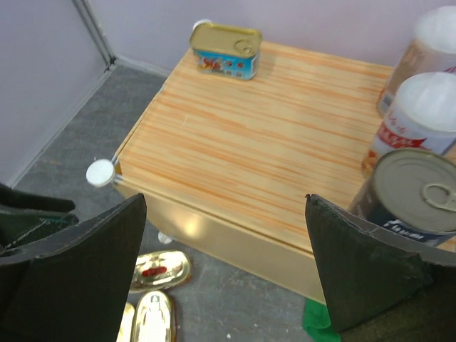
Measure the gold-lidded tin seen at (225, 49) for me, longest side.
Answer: ~99 millimeters
